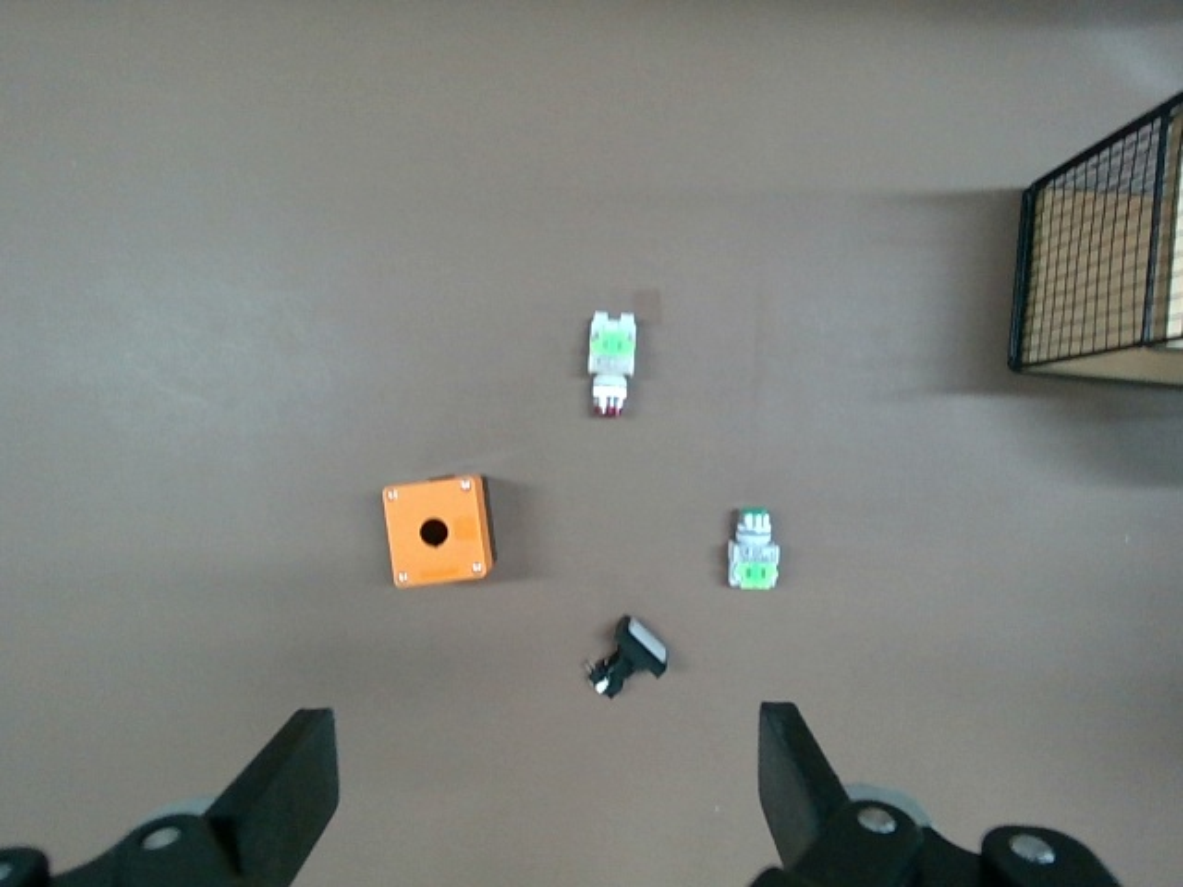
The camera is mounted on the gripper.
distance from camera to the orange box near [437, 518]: 0.549 m
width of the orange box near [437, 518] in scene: 0.077 m
